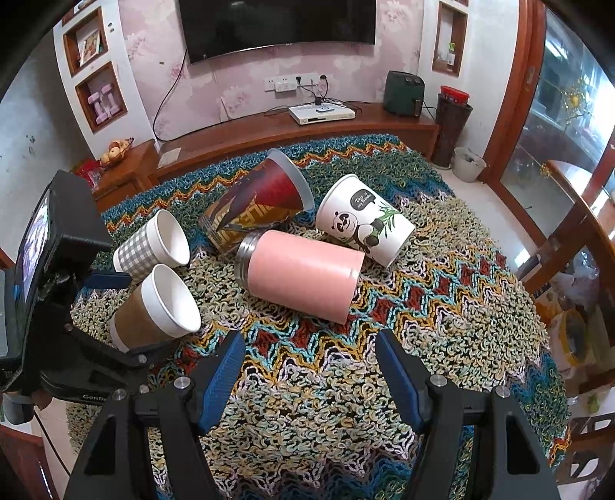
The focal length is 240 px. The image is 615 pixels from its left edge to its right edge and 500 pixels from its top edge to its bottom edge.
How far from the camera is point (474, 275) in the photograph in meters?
0.236

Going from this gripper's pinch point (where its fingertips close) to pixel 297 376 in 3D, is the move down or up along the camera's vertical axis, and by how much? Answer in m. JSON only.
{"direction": "down", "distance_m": 0.054}

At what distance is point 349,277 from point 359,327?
2.54 inches

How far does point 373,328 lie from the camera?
0.214 meters

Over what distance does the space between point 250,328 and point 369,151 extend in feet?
1.157

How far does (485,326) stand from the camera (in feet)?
0.666

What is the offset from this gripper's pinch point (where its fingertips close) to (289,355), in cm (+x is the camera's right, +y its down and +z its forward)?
(-2.1, 3.9, 7.5)

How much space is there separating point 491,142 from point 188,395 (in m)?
1.960

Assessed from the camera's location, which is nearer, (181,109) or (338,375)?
(338,375)

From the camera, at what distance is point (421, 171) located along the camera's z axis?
34.3 cm

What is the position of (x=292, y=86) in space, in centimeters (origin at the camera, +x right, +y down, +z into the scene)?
(-11.4, -111.3, 111.0)

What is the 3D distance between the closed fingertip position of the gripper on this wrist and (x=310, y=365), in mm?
83

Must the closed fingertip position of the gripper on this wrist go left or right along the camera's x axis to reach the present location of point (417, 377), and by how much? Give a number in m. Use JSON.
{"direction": "right", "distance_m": 0.040}

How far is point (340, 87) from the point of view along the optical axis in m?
1.177

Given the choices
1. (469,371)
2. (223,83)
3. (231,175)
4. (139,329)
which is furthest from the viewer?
(223,83)

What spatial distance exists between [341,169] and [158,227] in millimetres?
273

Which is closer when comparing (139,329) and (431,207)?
(139,329)

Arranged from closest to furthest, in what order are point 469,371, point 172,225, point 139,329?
point 139,329, point 469,371, point 172,225

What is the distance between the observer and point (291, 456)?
0.506 feet

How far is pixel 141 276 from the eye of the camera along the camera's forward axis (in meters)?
0.226

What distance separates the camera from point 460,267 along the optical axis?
0.240 metres

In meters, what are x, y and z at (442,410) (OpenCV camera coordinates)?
(0.043, 0.045, 0.059)

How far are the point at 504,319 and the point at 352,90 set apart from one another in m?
1.599

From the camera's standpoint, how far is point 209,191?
13.18 inches

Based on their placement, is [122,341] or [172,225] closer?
[122,341]

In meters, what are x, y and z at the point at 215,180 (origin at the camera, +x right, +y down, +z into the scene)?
(-0.158, -0.151, 0.351)

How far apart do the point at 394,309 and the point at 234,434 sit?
19.1 centimetres
